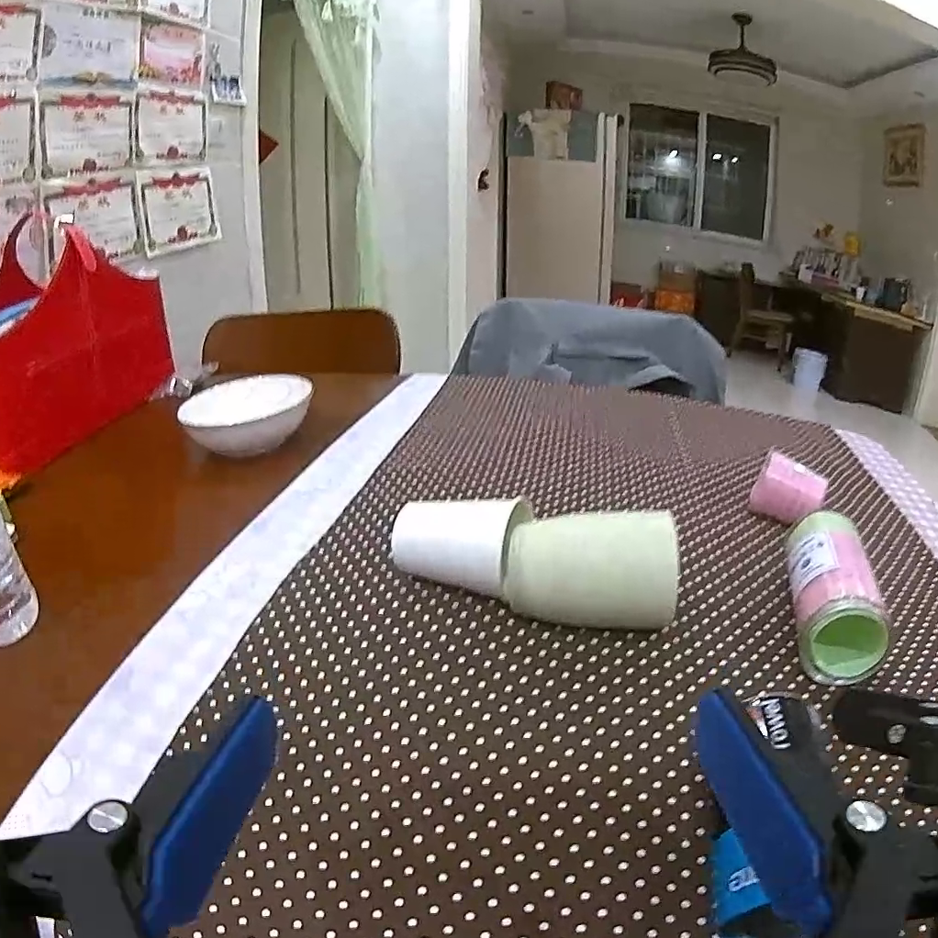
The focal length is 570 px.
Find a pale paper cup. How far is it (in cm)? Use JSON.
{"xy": [440, 541], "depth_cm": 38.3}
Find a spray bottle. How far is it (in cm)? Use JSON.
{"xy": [16, 598], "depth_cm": 34.3}
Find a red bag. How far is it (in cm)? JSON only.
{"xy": [88, 354], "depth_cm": 65.9}
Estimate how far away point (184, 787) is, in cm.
7.9
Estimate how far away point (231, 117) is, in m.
1.067
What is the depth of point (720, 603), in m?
0.397
